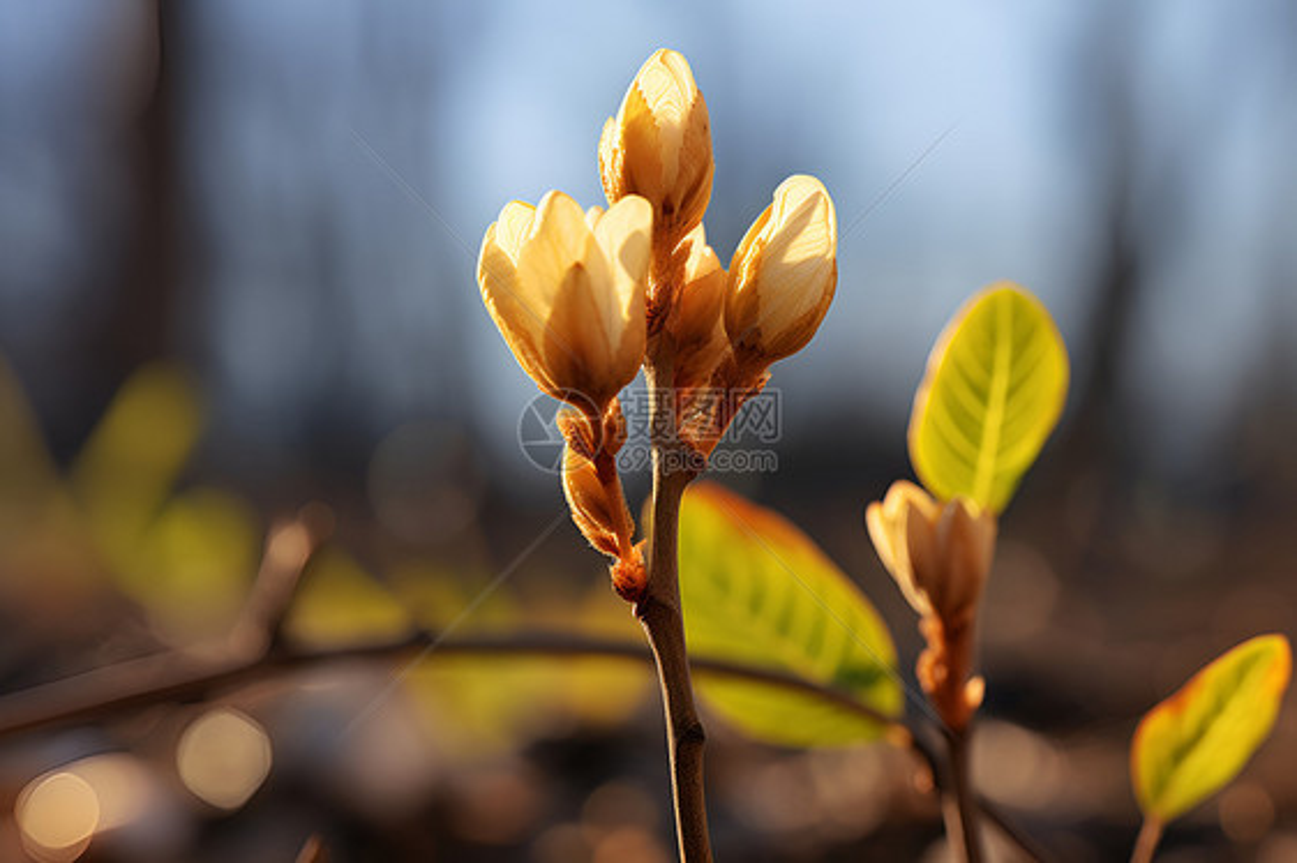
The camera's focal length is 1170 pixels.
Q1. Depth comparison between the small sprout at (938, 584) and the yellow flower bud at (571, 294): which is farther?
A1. The small sprout.

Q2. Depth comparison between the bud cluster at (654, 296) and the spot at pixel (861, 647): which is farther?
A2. The spot at pixel (861, 647).

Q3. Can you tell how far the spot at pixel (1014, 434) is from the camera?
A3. Roughly 14.6 centimetres from the viewpoint.

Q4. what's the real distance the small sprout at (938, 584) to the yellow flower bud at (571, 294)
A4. Close to 5.4 centimetres.

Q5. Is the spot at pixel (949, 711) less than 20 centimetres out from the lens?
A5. Yes.

